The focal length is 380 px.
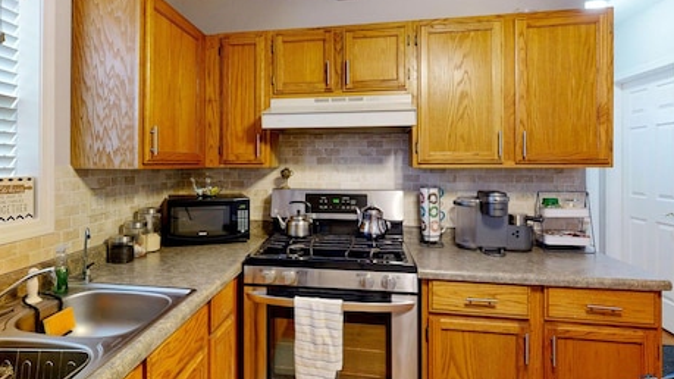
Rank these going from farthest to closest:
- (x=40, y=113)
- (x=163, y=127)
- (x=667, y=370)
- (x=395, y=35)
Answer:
(x=667, y=370), (x=395, y=35), (x=163, y=127), (x=40, y=113)

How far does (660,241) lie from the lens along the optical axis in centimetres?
347

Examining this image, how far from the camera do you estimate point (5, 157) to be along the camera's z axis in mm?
1286

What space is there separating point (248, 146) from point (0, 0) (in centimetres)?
132

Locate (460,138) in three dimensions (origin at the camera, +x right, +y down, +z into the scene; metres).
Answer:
(0.66, -0.29, 2.16)

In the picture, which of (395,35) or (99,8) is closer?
(99,8)

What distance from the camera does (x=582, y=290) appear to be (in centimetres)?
177

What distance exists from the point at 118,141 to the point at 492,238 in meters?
1.88

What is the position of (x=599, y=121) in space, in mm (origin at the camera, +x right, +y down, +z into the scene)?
(1312, -359, 2088)

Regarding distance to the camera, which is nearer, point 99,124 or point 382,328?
point 99,124

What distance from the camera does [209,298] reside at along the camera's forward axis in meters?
1.43

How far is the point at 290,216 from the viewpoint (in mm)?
2389

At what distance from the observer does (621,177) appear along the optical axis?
392 cm

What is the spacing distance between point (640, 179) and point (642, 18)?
1.40 meters

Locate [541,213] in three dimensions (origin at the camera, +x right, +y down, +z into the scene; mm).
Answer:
(1089, 119, 2243)

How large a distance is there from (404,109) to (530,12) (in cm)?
92

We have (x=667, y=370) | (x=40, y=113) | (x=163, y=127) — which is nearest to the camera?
(x=40, y=113)

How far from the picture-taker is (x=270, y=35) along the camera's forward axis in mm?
2187

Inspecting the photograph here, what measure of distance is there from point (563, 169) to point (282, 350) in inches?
75.7

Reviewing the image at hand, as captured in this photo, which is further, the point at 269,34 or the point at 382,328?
the point at 269,34

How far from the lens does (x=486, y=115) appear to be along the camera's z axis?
7.01ft

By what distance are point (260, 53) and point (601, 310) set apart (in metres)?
2.07

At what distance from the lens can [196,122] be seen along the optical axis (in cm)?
210
